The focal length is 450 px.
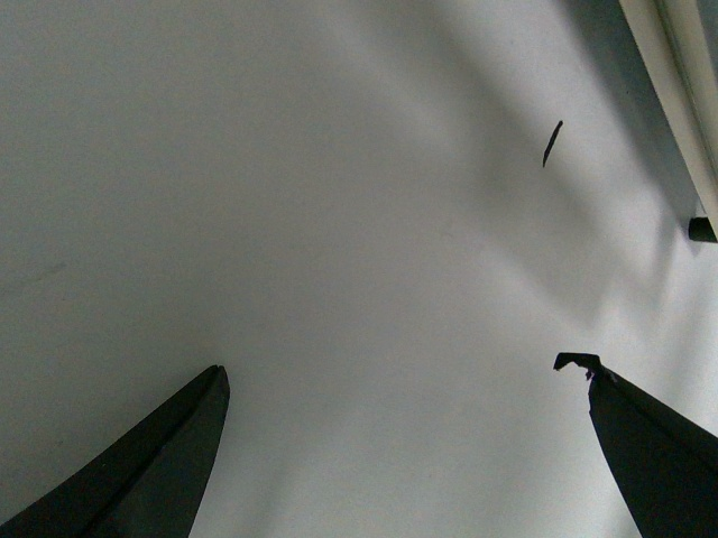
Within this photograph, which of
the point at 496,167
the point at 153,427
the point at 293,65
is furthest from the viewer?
the point at 496,167

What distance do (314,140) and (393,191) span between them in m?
0.028

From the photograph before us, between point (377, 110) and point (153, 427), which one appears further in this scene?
point (377, 110)

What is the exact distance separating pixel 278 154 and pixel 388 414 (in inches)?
3.23

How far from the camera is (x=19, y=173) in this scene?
0.075m

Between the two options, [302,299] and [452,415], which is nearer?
[302,299]

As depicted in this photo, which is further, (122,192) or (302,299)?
(302,299)

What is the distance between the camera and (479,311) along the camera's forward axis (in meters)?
0.159

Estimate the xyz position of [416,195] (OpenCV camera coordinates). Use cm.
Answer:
(1.7, -2.3, 13.1)

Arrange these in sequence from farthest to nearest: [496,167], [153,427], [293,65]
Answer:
1. [496,167]
2. [293,65]
3. [153,427]

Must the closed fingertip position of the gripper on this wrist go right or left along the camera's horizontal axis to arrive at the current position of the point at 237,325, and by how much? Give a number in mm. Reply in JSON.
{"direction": "left", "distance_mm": 36}

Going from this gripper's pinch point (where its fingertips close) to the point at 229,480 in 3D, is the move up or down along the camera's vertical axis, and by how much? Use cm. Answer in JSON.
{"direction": "down", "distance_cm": 2.6}

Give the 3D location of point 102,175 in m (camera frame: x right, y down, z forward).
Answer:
(-0.047, -0.019, 0.082)

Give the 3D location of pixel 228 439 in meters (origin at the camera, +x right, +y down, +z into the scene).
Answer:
(-0.030, 0.038, 0.103)

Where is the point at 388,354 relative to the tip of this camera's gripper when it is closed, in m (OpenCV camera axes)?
(0.000, 0.002, 0.031)

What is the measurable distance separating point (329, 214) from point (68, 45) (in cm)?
6.1

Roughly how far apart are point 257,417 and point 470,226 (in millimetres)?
90

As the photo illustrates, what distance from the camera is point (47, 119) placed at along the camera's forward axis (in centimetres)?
7.6

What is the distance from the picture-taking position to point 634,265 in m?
0.249

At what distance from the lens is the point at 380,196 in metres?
0.123

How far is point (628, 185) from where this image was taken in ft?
0.751

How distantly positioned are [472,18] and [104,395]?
0.464ft

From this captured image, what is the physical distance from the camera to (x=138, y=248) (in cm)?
8.7

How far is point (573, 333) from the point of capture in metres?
0.209

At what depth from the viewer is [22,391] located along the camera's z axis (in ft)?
0.258

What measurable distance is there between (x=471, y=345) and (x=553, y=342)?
60mm

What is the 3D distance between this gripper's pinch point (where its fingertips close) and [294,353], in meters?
0.027
